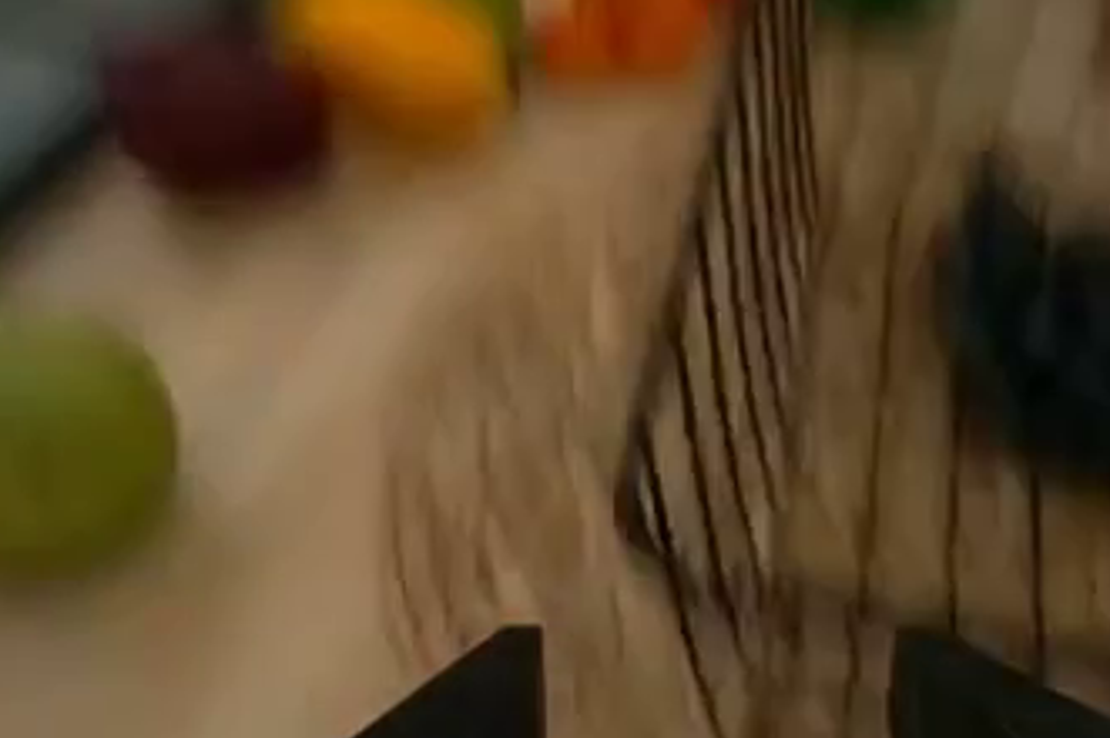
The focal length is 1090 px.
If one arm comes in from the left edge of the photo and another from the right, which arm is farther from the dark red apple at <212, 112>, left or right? Right.
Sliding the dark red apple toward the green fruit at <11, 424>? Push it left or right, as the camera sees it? Left.
